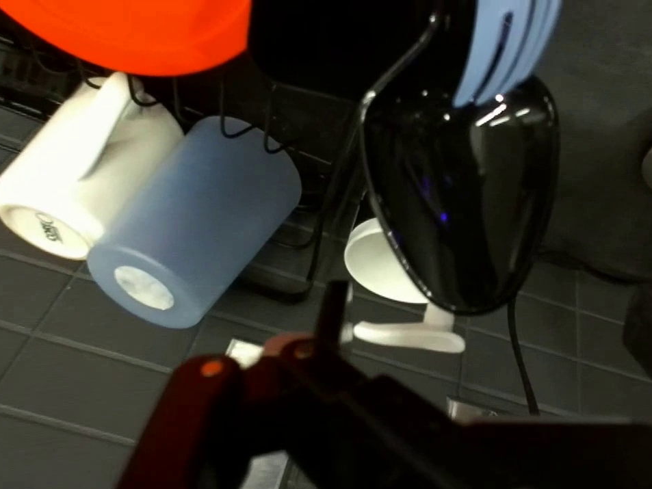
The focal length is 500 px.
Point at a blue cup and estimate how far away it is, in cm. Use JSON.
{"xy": [198, 219], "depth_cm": 29.2}
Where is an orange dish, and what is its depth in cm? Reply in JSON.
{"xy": [144, 34], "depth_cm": 24.6}
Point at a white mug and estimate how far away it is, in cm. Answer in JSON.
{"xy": [62, 191], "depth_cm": 28.1}
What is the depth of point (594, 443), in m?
0.089
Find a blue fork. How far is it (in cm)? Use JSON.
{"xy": [506, 48], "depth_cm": 11.6}
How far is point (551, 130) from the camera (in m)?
0.135
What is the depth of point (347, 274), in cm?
39.5
